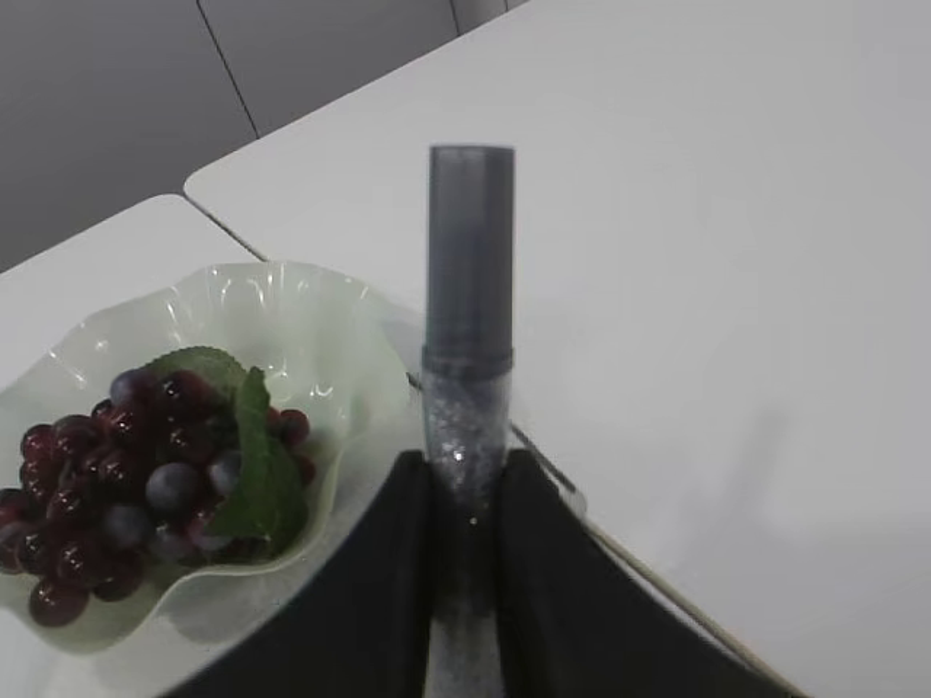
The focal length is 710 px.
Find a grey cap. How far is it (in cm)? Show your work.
Pixel: (470, 272)
Edges: (467, 378), (469, 146)
Size in the image = √((469 − 467)² + (378 − 146)²) = 232 px
Actual size ≈ 3.3 cm
Distance from the camera = focal length × actual size / size in the image = 710 × 3.3 / 232 = 10.1 cm
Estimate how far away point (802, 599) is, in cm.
25.9
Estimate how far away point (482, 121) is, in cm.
62.0
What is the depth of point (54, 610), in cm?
24.9
